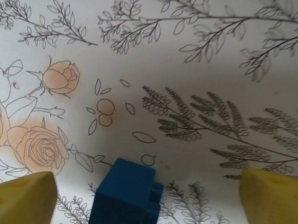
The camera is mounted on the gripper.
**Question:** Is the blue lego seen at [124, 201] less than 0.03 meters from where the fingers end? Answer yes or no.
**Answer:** yes

